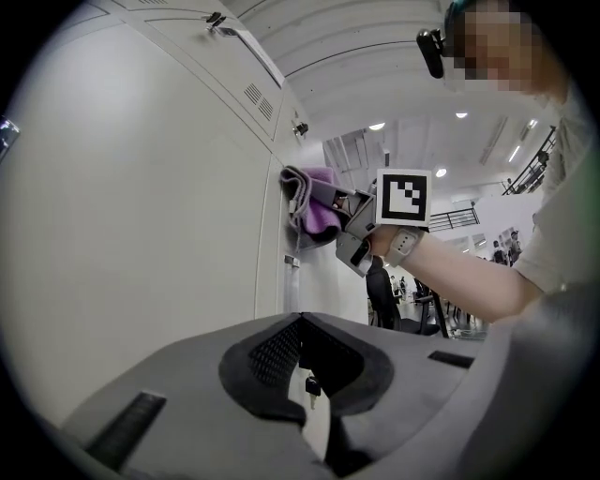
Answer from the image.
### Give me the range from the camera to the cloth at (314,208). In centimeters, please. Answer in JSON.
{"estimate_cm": 21.7}

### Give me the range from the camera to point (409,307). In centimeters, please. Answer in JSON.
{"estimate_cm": 348.4}

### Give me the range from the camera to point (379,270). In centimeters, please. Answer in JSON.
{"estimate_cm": 106.7}

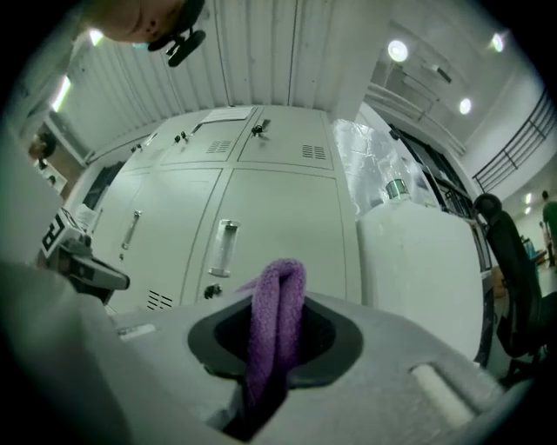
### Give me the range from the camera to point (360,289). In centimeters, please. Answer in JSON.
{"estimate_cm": 20.2}

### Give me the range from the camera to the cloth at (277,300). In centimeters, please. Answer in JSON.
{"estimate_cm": 7.2}

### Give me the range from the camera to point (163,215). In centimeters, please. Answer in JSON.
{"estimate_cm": 25.7}

